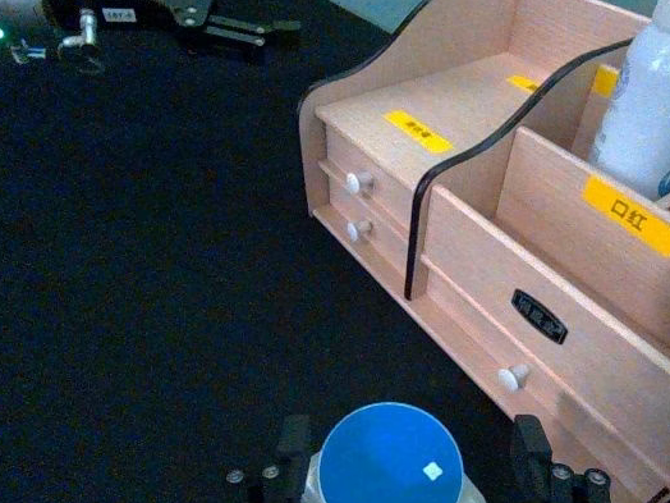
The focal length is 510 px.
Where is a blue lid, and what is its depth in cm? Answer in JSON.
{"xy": [389, 457], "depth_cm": 18.8}
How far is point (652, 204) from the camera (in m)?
0.220
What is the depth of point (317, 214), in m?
0.360
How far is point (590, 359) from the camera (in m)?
0.206
